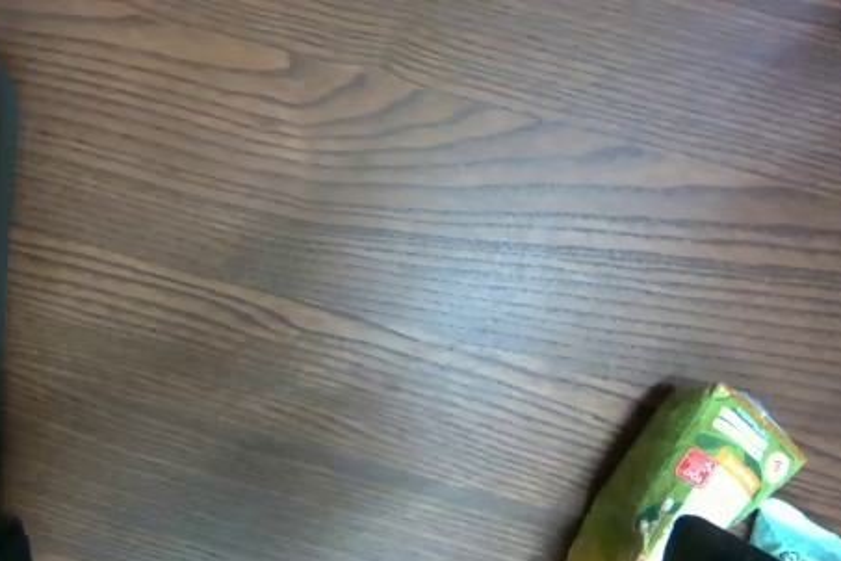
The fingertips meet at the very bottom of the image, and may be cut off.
Prompt: Please find the distance between the packet near (711, 457) and the gripper's fingertips. Reply in plain English.
Response: The distance separating the packet near (711, 457) from the fingertips is 23.8cm.

